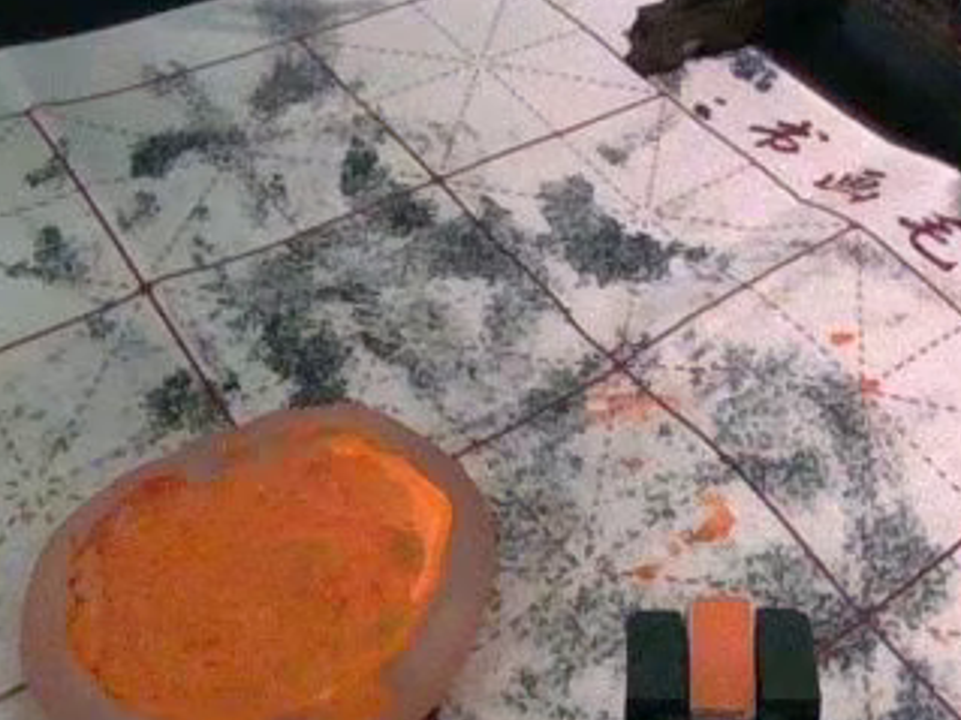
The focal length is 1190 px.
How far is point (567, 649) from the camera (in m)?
0.277
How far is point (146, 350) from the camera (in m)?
0.331
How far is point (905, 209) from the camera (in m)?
0.402
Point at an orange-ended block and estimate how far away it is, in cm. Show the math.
Pixel: (718, 619)
Opposite edges: (723, 597), (723, 715)
Apparent size = 715 - 597 = 118 px
True size ≈ 1.5 cm
Distance = focal length · true size / apparent size = 1190 · 1.5 / 118 = 15.1 cm
